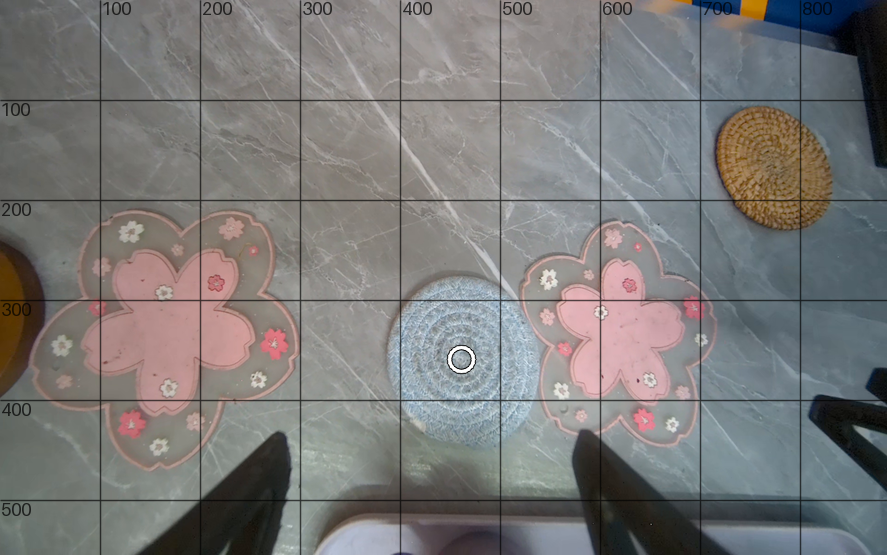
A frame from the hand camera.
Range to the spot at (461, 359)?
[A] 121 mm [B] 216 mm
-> [B] 216 mm
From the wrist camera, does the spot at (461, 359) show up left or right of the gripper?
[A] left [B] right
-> [B] right
